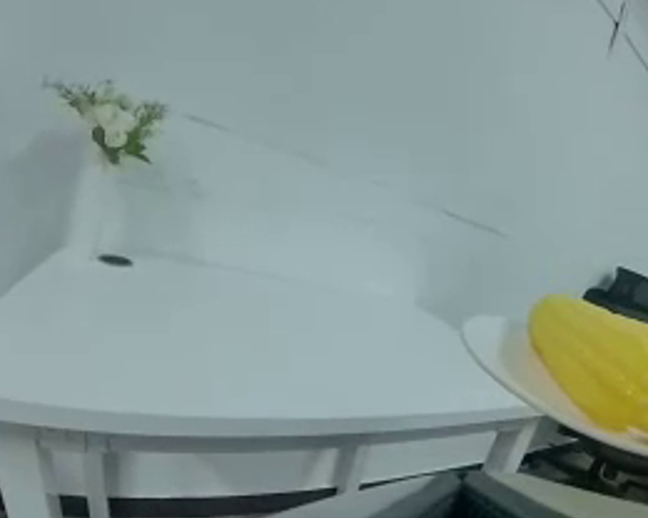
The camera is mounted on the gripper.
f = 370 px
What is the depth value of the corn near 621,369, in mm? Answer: 114 millimetres
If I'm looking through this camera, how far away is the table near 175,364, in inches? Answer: 17.6 inches
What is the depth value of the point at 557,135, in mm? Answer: 1241 millimetres
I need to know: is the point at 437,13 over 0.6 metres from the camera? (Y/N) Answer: Y
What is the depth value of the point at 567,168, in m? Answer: 1.297 metres
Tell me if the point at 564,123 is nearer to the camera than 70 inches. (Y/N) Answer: Y
